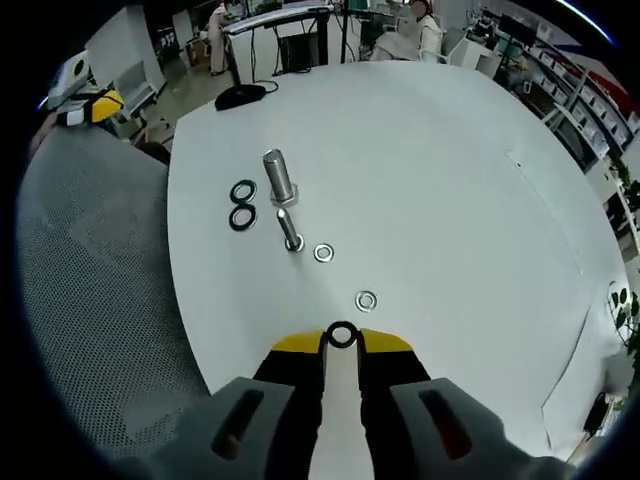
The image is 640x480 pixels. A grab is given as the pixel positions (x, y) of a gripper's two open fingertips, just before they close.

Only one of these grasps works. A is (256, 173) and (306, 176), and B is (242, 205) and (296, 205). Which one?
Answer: A

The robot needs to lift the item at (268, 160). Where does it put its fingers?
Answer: [[254, 179], [305, 175]]

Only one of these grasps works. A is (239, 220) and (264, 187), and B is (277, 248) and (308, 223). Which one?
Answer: B

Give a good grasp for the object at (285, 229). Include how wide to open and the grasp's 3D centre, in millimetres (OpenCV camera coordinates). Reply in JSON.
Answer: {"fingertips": [[276, 252], [301, 212]], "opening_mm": 43, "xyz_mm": [-39, -7, 182]}

